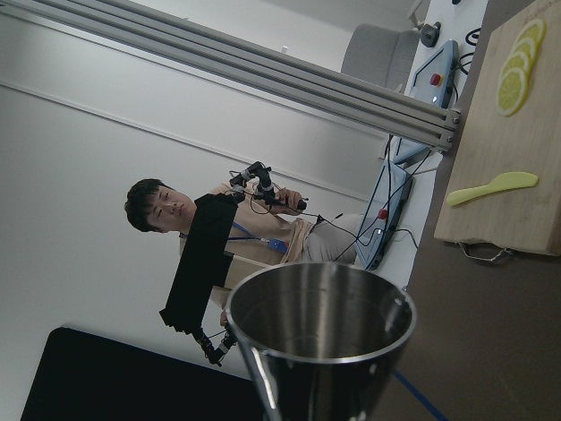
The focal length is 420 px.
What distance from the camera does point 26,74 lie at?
2.495m

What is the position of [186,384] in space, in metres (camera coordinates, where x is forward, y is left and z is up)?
(2.401, 0.542, -1.006)

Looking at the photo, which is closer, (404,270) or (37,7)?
(37,7)

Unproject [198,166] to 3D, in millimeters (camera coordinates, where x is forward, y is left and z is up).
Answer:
(2570, 508, 274)

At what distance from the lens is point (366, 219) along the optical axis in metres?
1.298

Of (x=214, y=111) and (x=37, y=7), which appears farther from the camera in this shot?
(x=214, y=111)

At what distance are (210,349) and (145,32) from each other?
1.087 metres

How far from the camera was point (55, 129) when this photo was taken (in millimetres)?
2499

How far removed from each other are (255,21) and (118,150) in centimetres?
119.1

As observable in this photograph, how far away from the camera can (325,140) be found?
2668 millimetres

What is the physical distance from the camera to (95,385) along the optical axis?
2.374 metres

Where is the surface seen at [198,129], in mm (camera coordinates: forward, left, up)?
(2585, 511, 503)

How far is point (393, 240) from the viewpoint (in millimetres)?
1108

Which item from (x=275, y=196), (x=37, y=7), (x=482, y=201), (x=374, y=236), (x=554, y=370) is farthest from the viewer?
(x=275, y=196)

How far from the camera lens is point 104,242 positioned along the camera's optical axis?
248.6 cm

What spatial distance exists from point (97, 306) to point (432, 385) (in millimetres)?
2337

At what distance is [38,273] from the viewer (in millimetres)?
2444

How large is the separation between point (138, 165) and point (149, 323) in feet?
3.134

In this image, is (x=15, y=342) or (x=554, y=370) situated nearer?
(x=554, y=370)

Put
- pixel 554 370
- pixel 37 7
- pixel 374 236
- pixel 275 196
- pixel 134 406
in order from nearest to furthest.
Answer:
pixel 554 370, pixel 37 7, pixel 374 236, pixel 275 196, pixel 134 406

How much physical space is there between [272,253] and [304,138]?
112.1cm

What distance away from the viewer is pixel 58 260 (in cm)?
245.8

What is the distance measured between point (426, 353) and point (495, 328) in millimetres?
144
